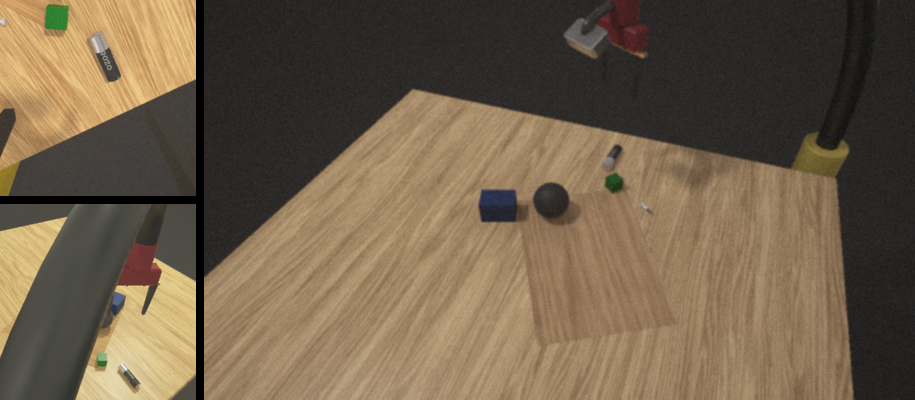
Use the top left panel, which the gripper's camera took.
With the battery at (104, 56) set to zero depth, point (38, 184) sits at 1067mm.
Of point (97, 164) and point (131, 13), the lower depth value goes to point (131, 13).
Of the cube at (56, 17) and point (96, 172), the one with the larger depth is point (96, 172).
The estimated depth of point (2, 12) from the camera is 284mm.
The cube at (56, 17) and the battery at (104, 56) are 81mm apart.
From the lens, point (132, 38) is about 313mm away.
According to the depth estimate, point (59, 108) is 362mm from the camera.
